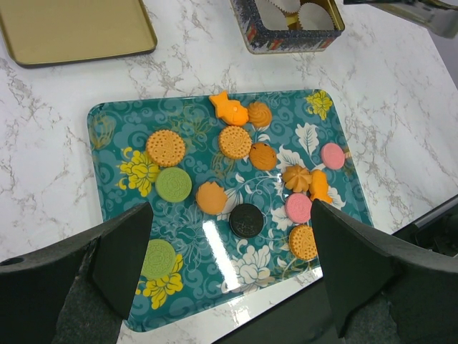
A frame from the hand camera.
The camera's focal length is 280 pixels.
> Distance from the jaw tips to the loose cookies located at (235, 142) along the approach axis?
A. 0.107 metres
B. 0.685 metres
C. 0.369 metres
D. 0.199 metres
D.
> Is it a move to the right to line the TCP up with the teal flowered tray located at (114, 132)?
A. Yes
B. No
B.
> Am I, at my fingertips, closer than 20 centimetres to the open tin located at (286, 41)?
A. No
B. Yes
A.
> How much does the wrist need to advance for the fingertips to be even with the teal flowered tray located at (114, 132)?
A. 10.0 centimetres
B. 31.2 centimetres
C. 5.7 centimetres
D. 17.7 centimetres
D.
